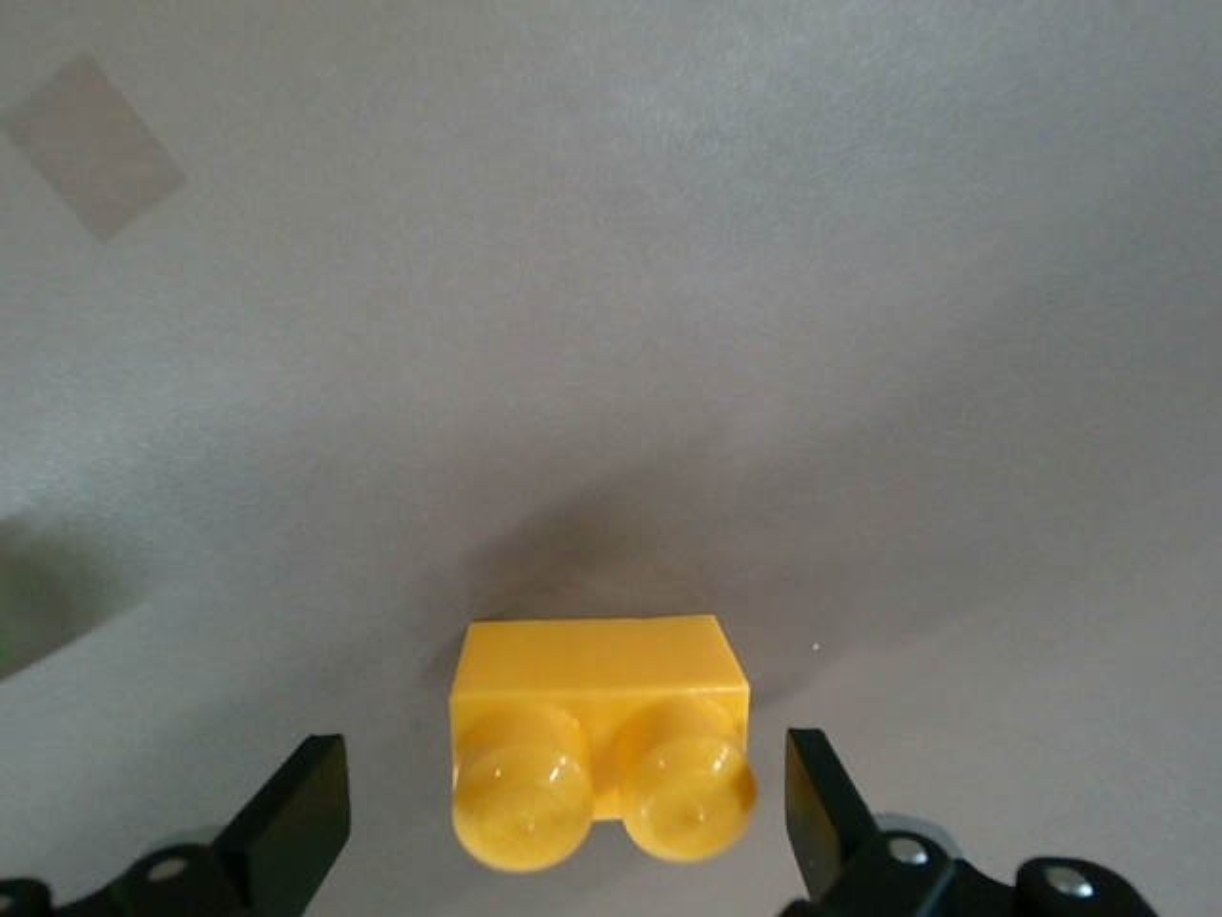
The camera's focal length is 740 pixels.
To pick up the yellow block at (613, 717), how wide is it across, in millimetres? 60 mm
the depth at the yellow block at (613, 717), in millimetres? 153 mm
